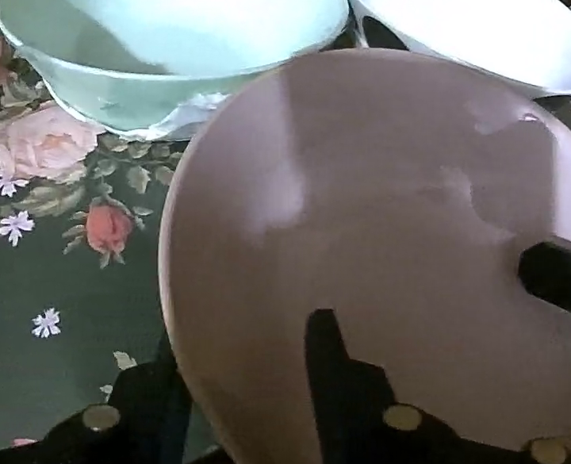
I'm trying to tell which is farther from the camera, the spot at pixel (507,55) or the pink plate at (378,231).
It would be the spot at pixel (507,55).
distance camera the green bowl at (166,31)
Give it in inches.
8.7 in from the camera.
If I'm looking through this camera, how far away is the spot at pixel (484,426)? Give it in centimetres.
13.5 cm from the camera.
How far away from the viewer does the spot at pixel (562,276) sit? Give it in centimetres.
Maybe 14.1 cm.
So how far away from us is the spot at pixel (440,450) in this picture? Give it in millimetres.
The depth is 71 mm.
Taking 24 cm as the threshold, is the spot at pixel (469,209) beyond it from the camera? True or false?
false
